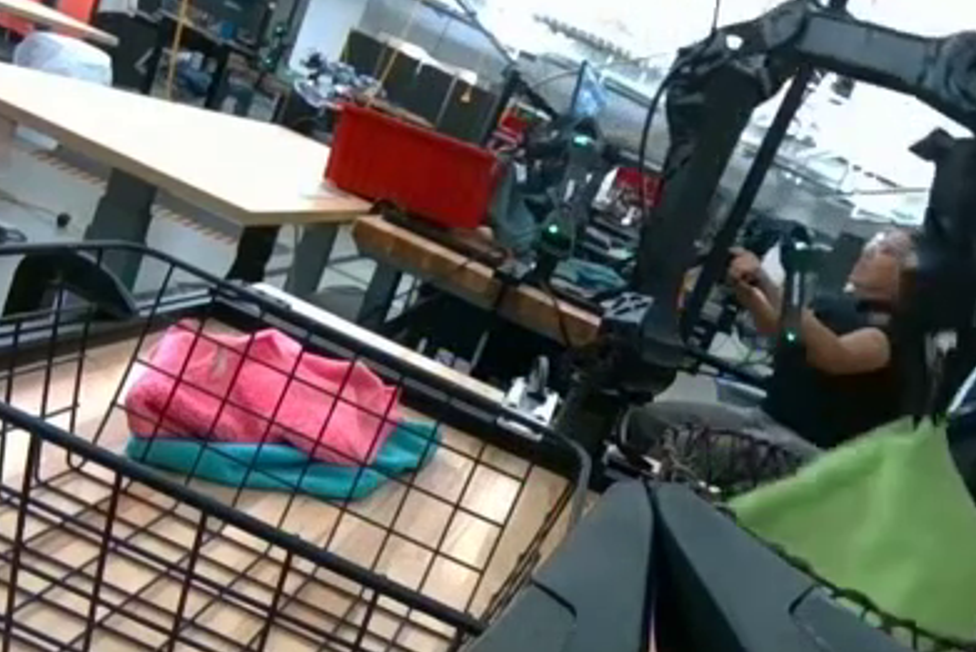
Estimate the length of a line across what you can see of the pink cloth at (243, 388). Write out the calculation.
True size ~ 18.4 cm
Edge pixels: (144, 375), (396, 408)
Size in pixels = sqrt((396 - 144)**2 + (408 - 375)**2) = 254 px
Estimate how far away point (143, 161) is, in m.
1.415
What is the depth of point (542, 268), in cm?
204.6
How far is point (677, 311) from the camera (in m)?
0.736
